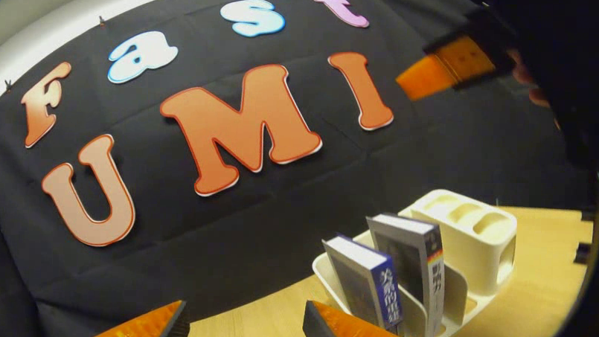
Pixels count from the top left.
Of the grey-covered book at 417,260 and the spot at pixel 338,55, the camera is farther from the spot at pixel 338,55.
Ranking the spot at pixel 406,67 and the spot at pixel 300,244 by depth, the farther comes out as the spot at pixel 406,67.
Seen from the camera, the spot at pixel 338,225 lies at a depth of 70 cm.
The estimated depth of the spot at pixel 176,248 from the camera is 55 cm.
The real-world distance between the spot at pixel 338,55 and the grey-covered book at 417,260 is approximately 70 cm.
